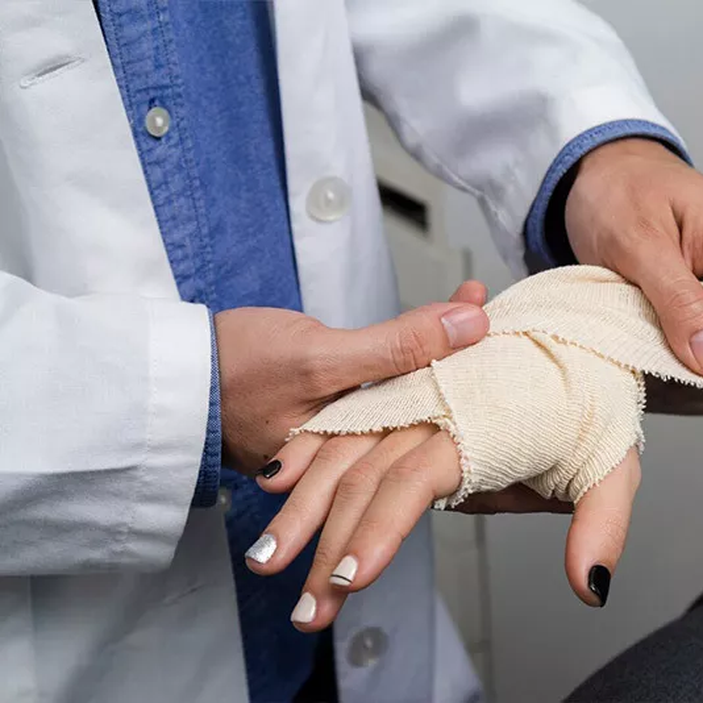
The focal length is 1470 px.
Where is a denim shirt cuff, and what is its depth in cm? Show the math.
Position in the image: (561, 181)
Opposite edges: (527, 257), (637, 120)
Apparent size = sqrt((637 - 527)^2 + (257 - 120)^2) = 176 px
Real size ≈ 7.4 cm
Distance = focal length * real size / apparent size = 1470 * 7.4 / 176 = 61.8 cm
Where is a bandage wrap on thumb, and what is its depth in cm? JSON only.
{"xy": [545, 385], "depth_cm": 48.4}
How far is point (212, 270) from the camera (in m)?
0.560
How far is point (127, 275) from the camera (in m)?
0.526
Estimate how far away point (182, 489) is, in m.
0.492
